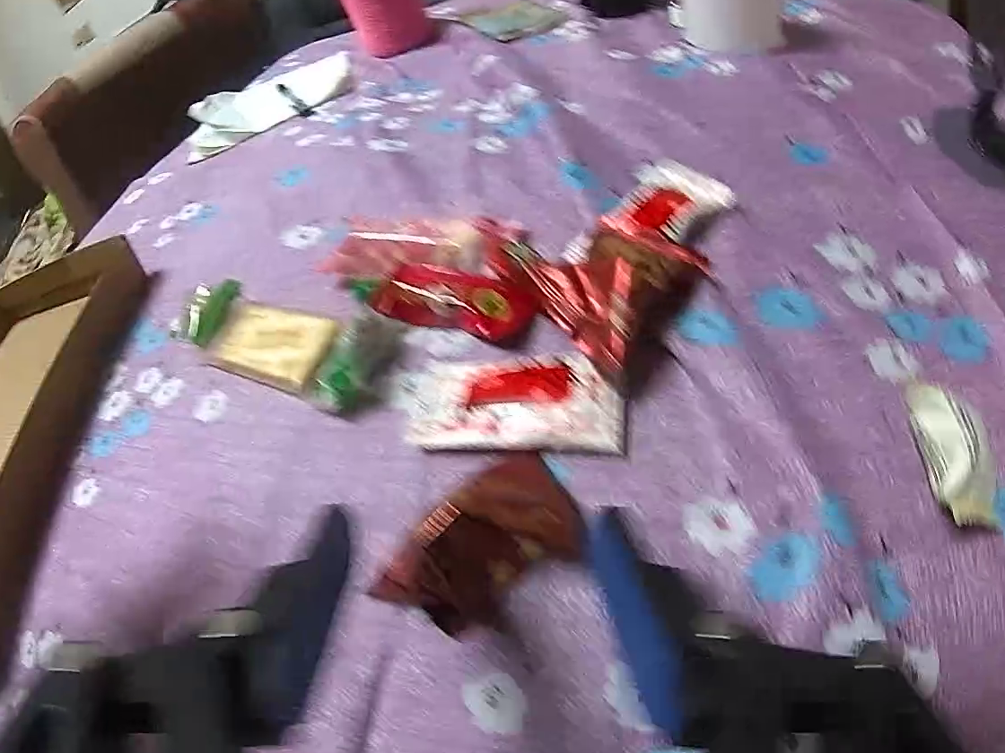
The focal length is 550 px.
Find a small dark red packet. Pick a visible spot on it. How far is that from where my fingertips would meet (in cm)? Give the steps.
Where the fingertips would meet: at (475, 525), depth ~ 12.9 cm
Small dark red packet: at (489, 545), depth ~ 14.7 cm
Ahead = object depth - fingertip depth = 14.7 - 12.9 = 1.8 cm
Right of the fingertips ~ 0.4 cm
Down from the fingertips ~ 1.1 cm
Straight-line distance = sqrt(ahead**2 + right**2 + down**2) = sqrt(1.8**2 + 0.4**2 + 1.1**2) = 2.1 cm
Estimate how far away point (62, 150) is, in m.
1.015
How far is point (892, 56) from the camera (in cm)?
28.6
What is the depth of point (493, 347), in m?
0.215
